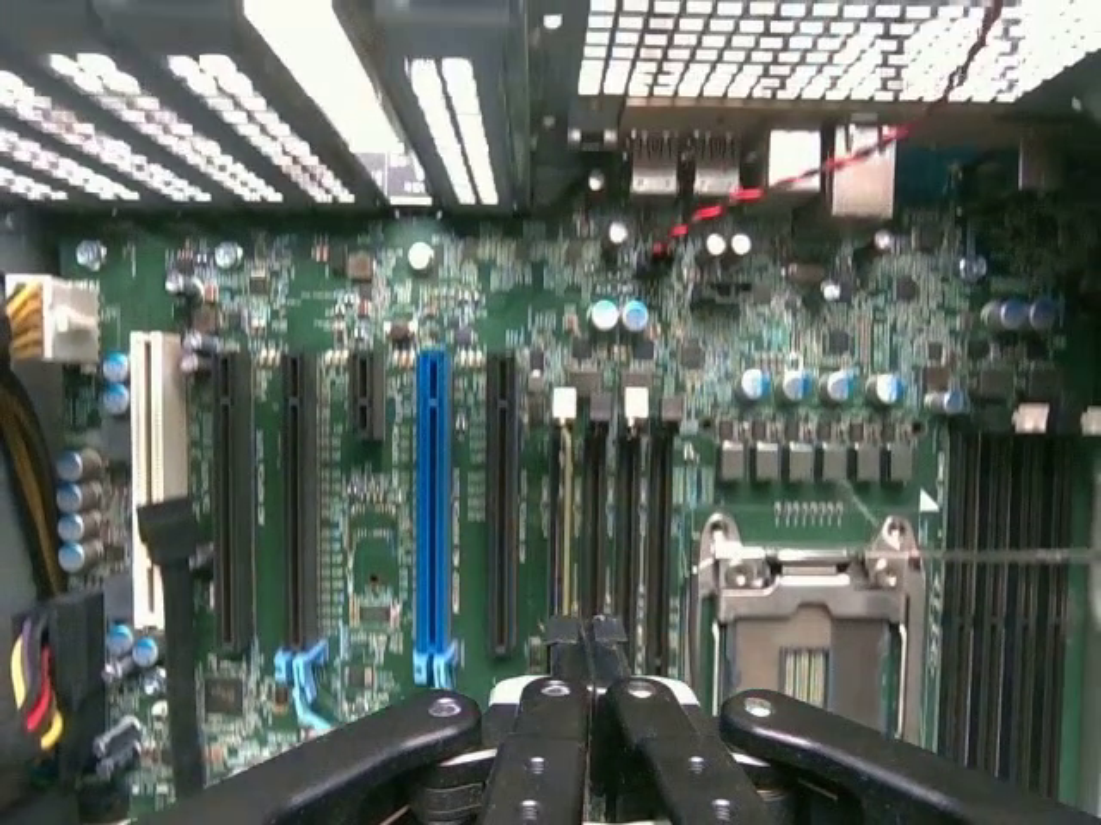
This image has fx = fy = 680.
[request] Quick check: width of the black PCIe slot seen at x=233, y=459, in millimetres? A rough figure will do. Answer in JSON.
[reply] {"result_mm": 12}
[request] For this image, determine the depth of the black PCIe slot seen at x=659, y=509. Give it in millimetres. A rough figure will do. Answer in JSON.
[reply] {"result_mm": 213}
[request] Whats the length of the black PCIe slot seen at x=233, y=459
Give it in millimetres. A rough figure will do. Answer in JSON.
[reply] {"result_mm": 91}
